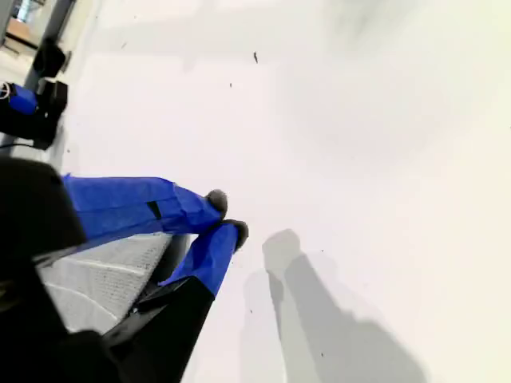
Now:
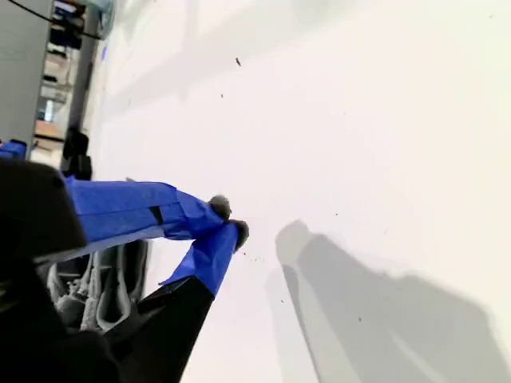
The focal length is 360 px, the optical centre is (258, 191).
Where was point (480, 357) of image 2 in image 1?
out of view
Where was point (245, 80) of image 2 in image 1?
[260, 78]
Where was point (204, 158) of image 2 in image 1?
[201, 140]
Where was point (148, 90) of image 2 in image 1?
[148, 41]
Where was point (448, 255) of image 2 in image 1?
[415, 313]
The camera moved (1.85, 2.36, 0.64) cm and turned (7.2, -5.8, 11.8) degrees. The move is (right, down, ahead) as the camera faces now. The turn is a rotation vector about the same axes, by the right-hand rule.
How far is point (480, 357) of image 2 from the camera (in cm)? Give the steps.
Match in image 1: out of view, so can't triangulate
Depth by eye ≈ 8.9 cm
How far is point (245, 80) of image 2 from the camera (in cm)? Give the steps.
Match in image 1: (260, 78)
Lens distortion: small
Without the rotation = (260, 78) rotated by (-7.2, 5.8, -11.8) degrees = (278, 124)
Shift in y = 124 − 80 = 44 px
Pixels from centre = 124 − 191 = -67 px
Depth = (focal length × move down − pixels from centre × move ahead) / shift = (360 × 2.36 − (-67) × 0.64) / 44 = (849.6 − (-42.88)) / 44 = 892.48 / 44 = 20.3 cm
